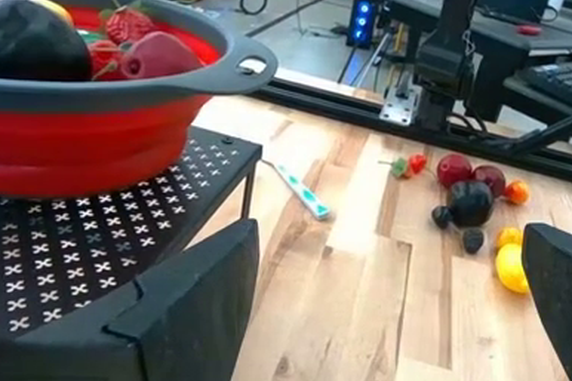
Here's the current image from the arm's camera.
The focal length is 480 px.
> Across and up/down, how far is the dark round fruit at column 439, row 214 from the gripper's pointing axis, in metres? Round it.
Right 0.08 m; down 0.16 m
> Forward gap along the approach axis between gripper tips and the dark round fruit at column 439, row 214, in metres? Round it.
0.33 m
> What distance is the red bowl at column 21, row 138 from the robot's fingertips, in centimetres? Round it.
17 cm
